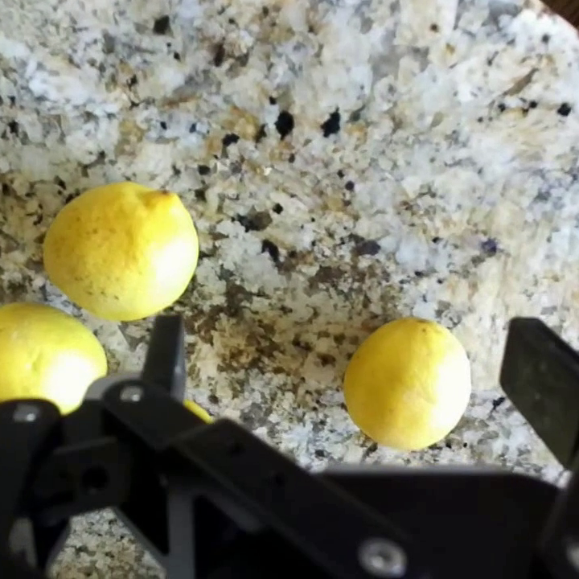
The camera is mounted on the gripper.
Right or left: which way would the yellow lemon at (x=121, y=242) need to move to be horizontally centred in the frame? right
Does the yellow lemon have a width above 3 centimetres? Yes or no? Yes
